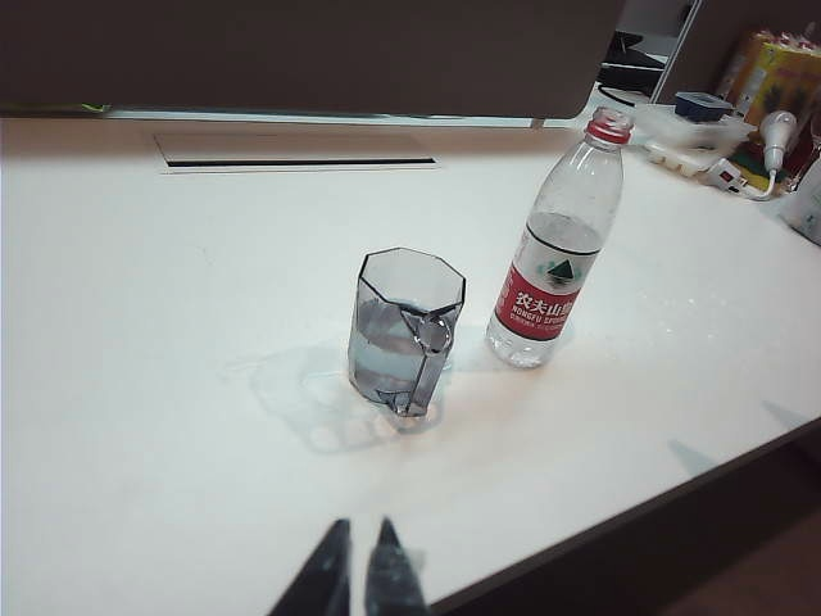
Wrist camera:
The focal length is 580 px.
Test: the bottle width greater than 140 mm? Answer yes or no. no
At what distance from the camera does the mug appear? 404 mm
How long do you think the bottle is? 222 mm
